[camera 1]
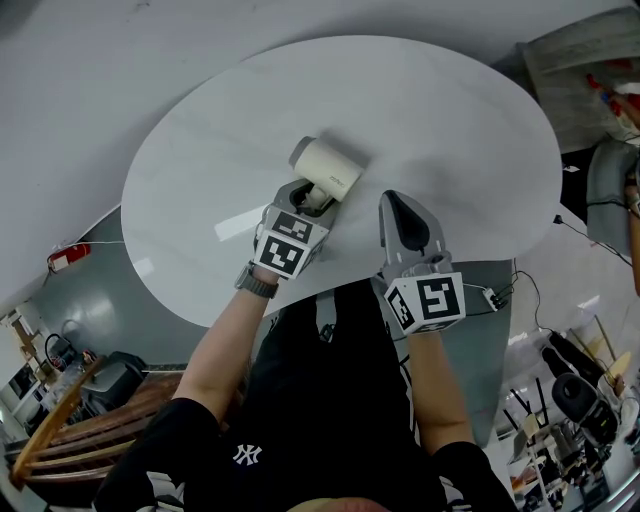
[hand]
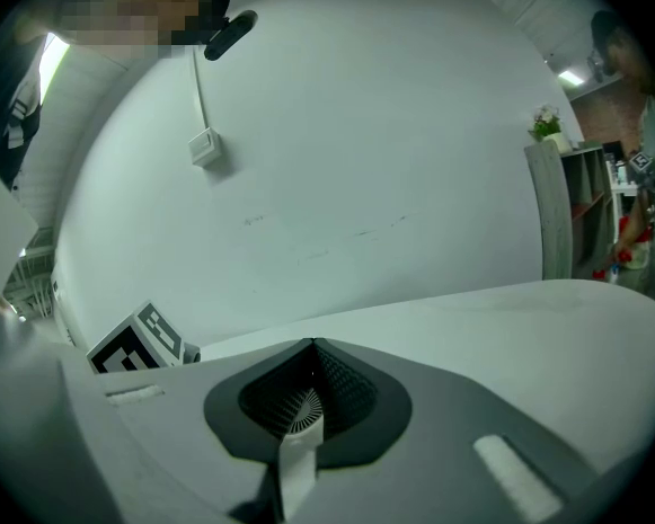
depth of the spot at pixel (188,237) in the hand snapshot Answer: It's 43.7 centimeters away.
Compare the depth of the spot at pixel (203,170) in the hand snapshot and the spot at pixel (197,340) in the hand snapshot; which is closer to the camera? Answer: I'd say the spot at pixel (203,170) in the hand snapshot.
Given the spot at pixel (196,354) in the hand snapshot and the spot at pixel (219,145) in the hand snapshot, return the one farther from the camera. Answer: The spot at pixel (219,145) in the hand snapshot, I'd say.
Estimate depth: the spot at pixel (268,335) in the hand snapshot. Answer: Looks like 42.4 centimeters.
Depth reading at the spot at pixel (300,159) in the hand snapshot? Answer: The depth is 38.2 centimeters.
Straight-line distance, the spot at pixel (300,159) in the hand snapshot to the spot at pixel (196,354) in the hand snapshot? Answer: Approximately 43.7 centimeters.
